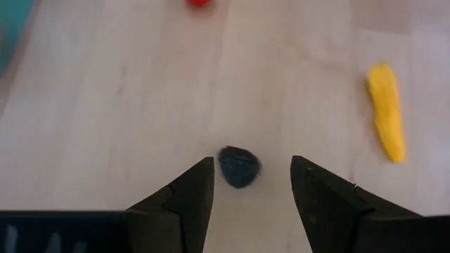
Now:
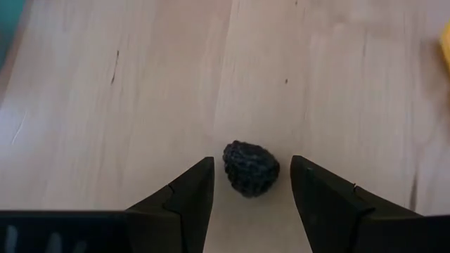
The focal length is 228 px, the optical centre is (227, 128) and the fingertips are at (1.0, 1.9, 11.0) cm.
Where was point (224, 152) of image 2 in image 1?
[220, 154]
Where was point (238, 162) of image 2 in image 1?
[230, 162]
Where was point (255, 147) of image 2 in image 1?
[244, 151]
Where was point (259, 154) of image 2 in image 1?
[248, 156]
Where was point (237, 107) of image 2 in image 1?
[226, 118]
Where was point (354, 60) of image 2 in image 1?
[315, 88]
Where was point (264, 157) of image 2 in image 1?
[250, 158]
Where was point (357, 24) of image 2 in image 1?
[317, 61]
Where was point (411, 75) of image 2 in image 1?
[350, 101]
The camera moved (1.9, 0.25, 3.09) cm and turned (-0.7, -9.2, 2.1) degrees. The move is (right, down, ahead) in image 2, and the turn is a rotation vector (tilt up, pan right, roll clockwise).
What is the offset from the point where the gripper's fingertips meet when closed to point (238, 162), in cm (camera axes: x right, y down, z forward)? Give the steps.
Match in image 1: (230, 162)
Lens distortion: small
Corrected for the turn = (230, 162) rotated by (0.7, 9.2, -2.1) degrees = (268, 159)
Parallax in x = 268 − 238 = 30 px
Pixels from centre = 268 − 227 = 41 px
Depth = (focal length × move right − pixels from centre × move ahead) ÷ parallax = (228 × 1.9 − 41 × 3.09) ÷ 30 = (433.2 − 126.69) ÷ 30 = 306.51 ÷ 30 = 10.2 cm
Right of the camera = (x − centre x) × depth ÷ focal length = (238 − 227) × 10.2 ÷ 228 = 0.5 cm
Down from the camera = (y − centre y) × depth ÷ focal length = (162 − 128) × 10.2 ÷ 228 = 1.5 cm
Offset = (right, down, depth) − fingertips = (0.5, 1.5, 10.2) − (1.0, 1.9, 11.0) = (-0.5, -0.4, -0.8) cm
Would closing now pinch that exact spot? yes
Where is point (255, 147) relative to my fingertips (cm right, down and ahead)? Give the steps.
Match in image 1: (244, 151)
Lens distortion: small
Corrected for the turn = (244, 151) rotated by (0.7, 9.2, -2.1) degrees = (282, 147)
Parallax in x = 282 − 255 = 27 px
Pixels from centre = 282 − 227 = 55 px
Depth = (focal length × move right − pixels from centre × move ahead) ÷ parallax = (228 × 1.9 − 55 × 3.09) ÷ 27 = (433.2 − 169.95) ÷ 27 = 263.25 ÷ 27 = 9.8 cm
Right of the camera = (x − centre x) × depth ÷ focal length = (255 − 227) × 9.8 ÷ 228 = 1.2 cm
Down from the camera = (y − centre y) × depth ÷ focal length = (147 − 128) × 9.8 ÷ 228 = 0.8 cm
Offset = (right, down, depth) − fingertips = (1.2, 0.8, 9.8) − (1.0, 1.9, 11.0) = (0.2, -1.1, -1.2) cm
Would closing now pinch that exact spot? maybe
